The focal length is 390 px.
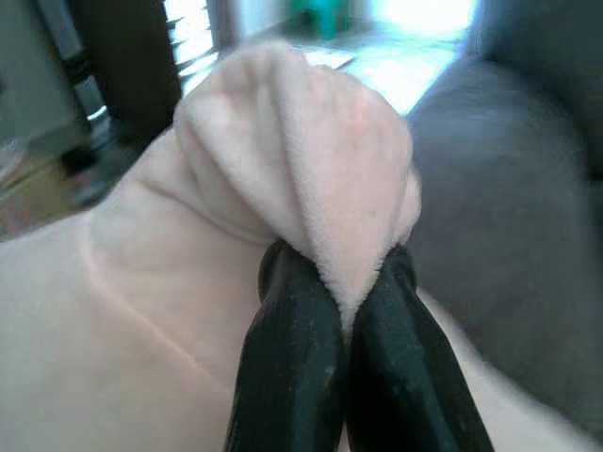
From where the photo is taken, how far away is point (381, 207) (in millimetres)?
75

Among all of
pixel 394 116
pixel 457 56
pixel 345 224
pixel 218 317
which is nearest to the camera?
pixel 345 224

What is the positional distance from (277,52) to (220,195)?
3.9 cm

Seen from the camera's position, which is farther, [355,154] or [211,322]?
[211,322]

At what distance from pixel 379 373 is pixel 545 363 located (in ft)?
0.91

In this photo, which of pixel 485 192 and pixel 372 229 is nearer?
pixel 372 229

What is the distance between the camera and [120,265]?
0.399 ft

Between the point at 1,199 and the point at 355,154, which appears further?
the point at 1,199

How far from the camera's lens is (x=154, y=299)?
0.12 m

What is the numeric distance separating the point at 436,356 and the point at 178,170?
0.09 m

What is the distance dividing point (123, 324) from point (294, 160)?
0.270ft

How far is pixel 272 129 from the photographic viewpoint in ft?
0.27

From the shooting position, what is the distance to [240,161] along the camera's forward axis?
86 millimetres

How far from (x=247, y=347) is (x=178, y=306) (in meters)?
0.06

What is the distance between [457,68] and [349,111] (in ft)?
2.06

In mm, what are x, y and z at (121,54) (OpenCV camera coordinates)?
(-428, -403, 893)

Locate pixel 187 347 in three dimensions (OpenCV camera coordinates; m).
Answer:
(-0.034, 0.037, 0.114)

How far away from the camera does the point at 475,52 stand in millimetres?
627

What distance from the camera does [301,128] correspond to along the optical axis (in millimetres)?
74

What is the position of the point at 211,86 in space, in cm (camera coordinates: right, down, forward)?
(-2.3, -3.5, 9.7)

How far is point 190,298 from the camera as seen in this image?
0.377 ft

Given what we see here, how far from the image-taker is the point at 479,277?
282mm

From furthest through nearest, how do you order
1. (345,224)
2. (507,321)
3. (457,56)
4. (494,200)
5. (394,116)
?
(457,56) → (494,200) → (507,321) → (394,116) → (345,224)
